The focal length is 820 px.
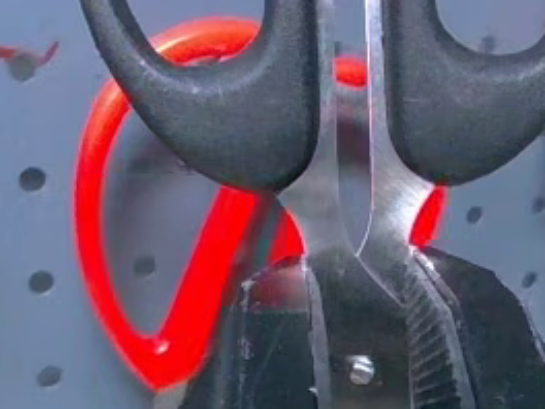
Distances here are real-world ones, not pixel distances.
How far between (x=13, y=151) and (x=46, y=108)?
0.012 metres

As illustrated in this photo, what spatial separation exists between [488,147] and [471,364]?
0.029m

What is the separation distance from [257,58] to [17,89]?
10.2 cm

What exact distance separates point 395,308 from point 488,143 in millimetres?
22

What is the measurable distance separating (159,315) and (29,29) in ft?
0.247

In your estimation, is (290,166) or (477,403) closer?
(477,403)

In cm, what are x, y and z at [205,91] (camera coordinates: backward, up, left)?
(-9.2, 1.3, 0.8)

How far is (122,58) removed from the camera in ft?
0.302

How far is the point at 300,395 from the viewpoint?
7.1cm

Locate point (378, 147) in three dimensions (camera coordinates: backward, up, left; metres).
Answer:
(-0.095, 0.007, -0.012)

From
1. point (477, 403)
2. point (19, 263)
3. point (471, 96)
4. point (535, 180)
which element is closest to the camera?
point (477, 403)

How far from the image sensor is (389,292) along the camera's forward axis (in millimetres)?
98

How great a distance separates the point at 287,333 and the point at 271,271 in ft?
0.047

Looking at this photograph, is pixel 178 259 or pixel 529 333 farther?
pixel 178 259

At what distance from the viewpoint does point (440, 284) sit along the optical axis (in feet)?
0.291

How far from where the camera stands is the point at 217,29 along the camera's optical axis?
167 mm

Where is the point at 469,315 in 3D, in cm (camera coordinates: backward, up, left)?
(-8.1, -1.1, -2.0)

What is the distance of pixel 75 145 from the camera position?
7.25 inches

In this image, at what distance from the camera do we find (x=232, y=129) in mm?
93

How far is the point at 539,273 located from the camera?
0.845ft

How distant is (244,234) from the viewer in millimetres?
197

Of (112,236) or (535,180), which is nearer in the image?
(112,236)

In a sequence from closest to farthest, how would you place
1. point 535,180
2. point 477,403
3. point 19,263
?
point 477,403 < point 19,263 < point 535,180
